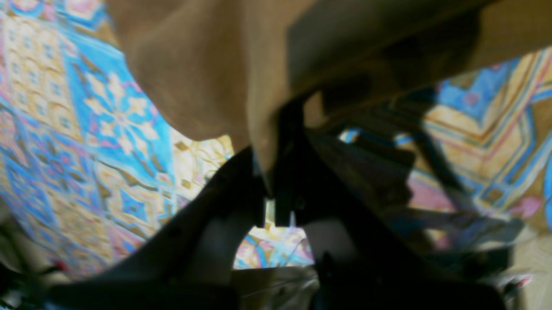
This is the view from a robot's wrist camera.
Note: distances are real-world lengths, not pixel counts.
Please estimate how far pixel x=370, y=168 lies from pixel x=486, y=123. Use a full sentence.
The vector from pixel x=370, y=168 to pixel x=486, y=123 has a length of 49 millimeters.
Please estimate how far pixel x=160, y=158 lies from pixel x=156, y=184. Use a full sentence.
The vector from pixel x=160, y=158 to pixel x=156, y=184 has a length of 29 millimeters.
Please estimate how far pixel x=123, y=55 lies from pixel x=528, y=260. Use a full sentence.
The vector from pixel x=123, y=55 to pixel x=528, y=260 has a length of 245 millimeters.
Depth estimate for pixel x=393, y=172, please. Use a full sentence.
The camera is separated from pixel x=393, y=172 by 116 millimeters.
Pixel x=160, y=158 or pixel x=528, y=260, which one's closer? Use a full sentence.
Between pixel x=528, y=260 and pixel x=160, y=158, the lens is nearest to pixel x=528, y=260.
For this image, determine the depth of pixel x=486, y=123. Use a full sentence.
The distance from the camera to pixel x=486, y=123 comes out to 93 millimeters.
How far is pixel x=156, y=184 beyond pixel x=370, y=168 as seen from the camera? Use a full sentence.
Pixel x=156, y=184 is farther from the camera than pixel x=370, y=168 by 65 millimeters.
